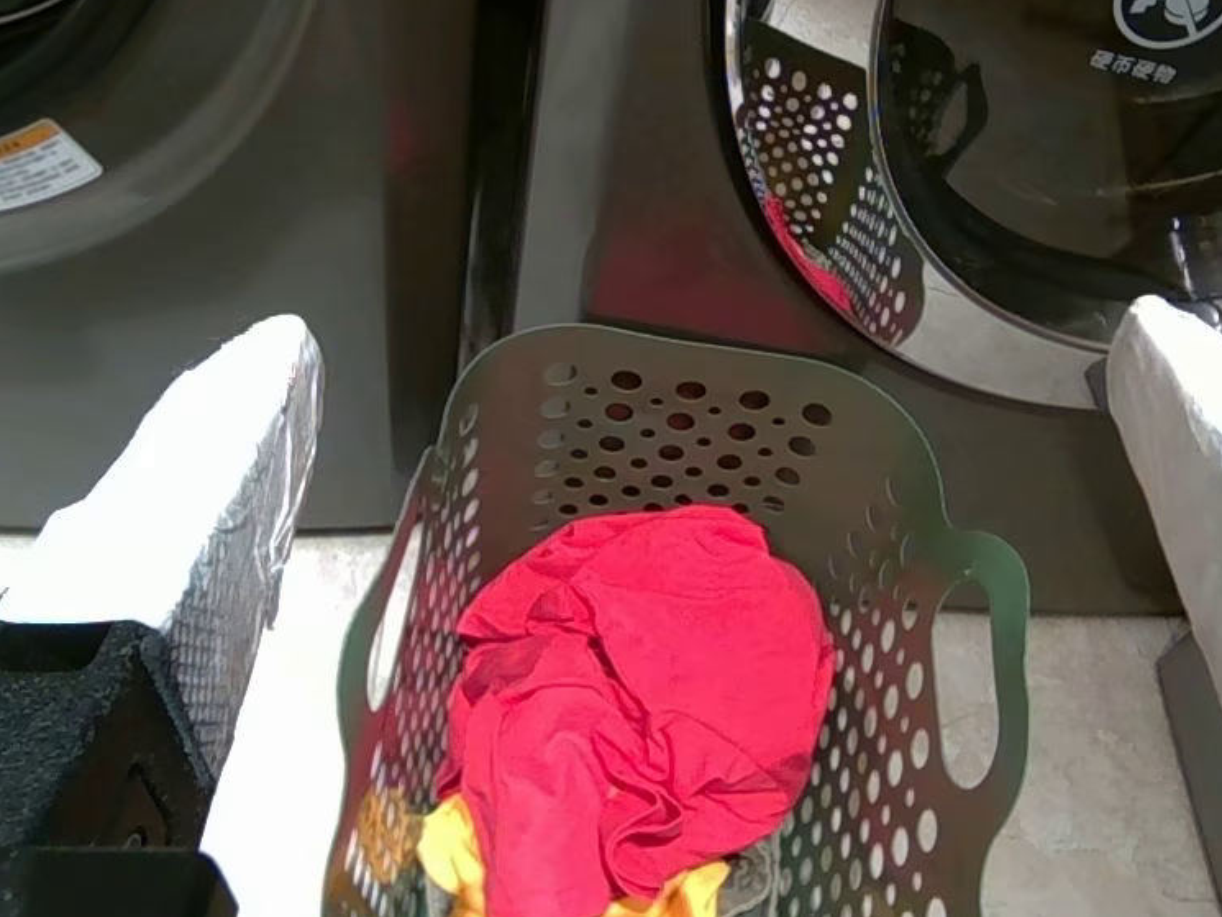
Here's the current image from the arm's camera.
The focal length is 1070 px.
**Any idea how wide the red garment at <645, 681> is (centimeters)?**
I'd say 25.4 centimetres.

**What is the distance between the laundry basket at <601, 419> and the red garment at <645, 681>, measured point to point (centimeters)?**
The distance is about 15.9 centimetres.

